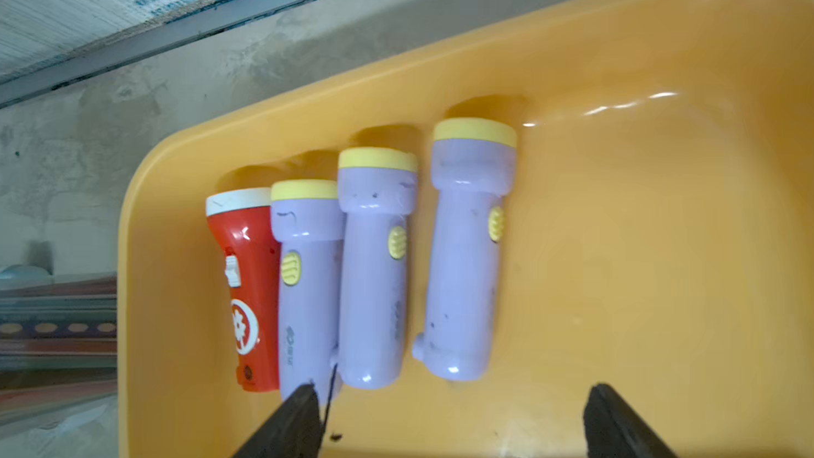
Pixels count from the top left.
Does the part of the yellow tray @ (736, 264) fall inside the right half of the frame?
yes
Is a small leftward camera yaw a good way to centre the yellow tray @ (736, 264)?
no
